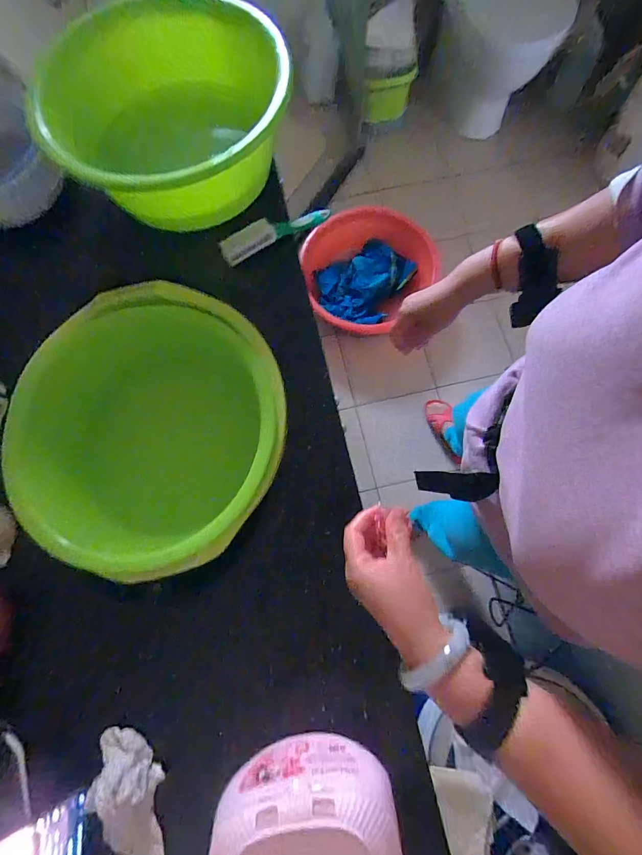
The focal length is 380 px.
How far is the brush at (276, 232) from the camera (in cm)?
60.8
